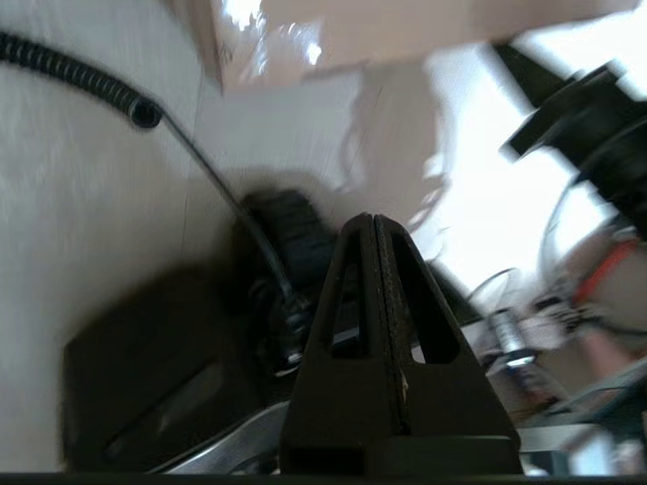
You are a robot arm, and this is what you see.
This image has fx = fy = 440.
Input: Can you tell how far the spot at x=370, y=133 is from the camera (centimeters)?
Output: 52.3 cm
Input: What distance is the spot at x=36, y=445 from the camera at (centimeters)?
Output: 58.4 cm
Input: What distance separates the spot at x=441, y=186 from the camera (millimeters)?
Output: 675 mm
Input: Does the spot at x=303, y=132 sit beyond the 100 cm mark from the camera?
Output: No
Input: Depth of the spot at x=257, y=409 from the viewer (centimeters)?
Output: 31.7 cm
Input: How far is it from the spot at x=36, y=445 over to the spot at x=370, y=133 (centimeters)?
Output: 59.8 cm
